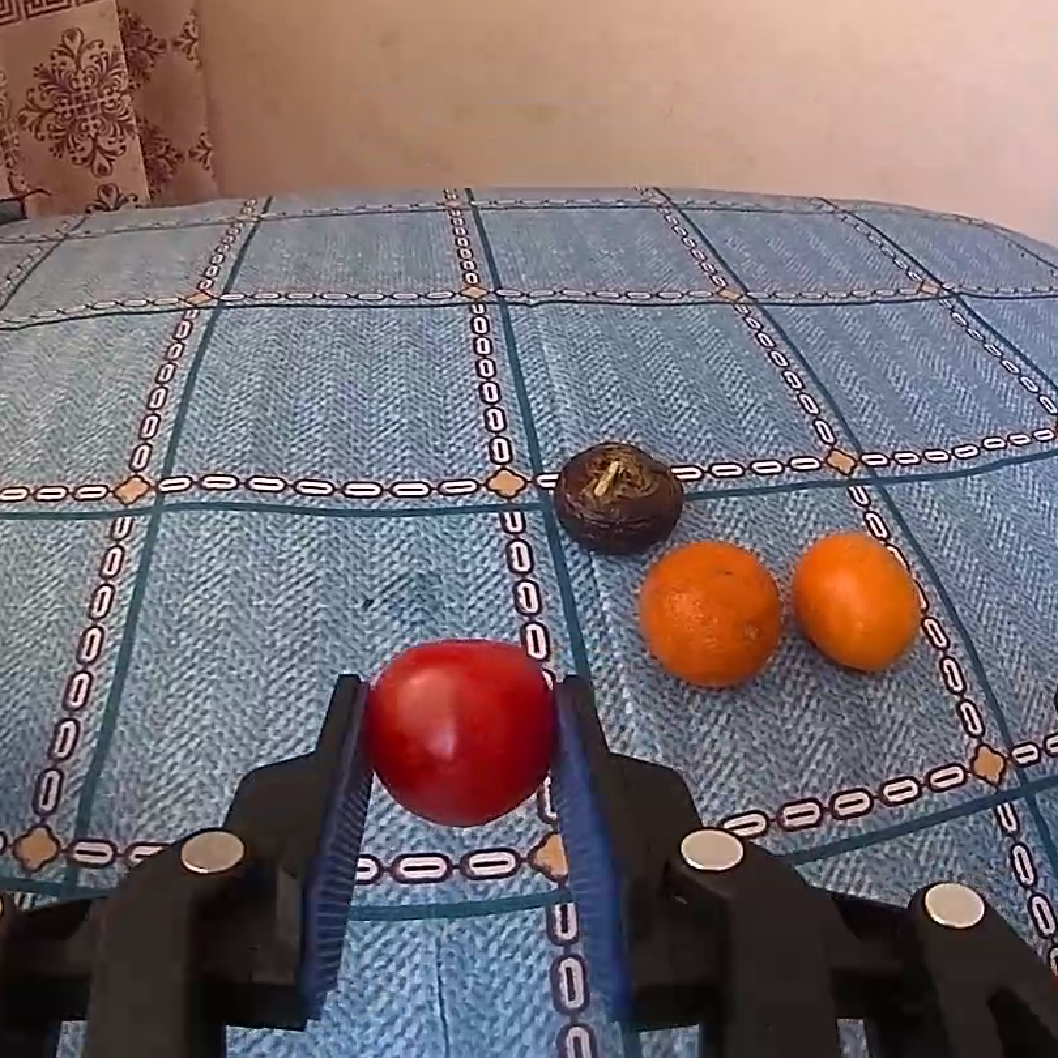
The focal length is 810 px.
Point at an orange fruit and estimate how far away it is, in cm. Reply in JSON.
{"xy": [707, 602], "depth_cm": 19.4}
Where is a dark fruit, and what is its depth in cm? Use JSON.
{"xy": [619, 502], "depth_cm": 23.5}
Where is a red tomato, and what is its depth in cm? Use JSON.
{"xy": [460, 715], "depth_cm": 10.7}
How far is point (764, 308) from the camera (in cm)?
36.0
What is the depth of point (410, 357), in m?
0.321
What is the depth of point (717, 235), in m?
0.430
